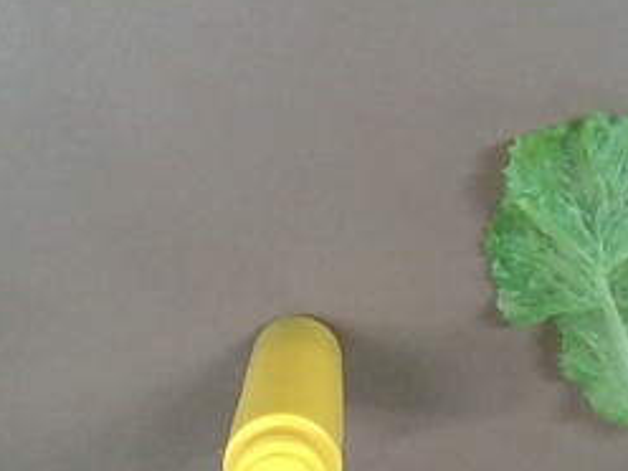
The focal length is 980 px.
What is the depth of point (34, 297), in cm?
51.8
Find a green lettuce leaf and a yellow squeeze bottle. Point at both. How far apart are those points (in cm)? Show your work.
Green lettuce leaf: at (598, 226), depth ≈ 48.5 cm
Yellow squeeze bottle: at (284, 454), depth ≈ 38.2 cm
Offset across the image ≈ 17.5 cm
Depth offset = 48.5 - 38.2 = 10.3 cm
Straight-line distance = √(offset across the image² + depth offset²) = √(17.5² + 10.3²) = 20.3 cm
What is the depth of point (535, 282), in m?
0.505
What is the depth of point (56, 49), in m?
0.482
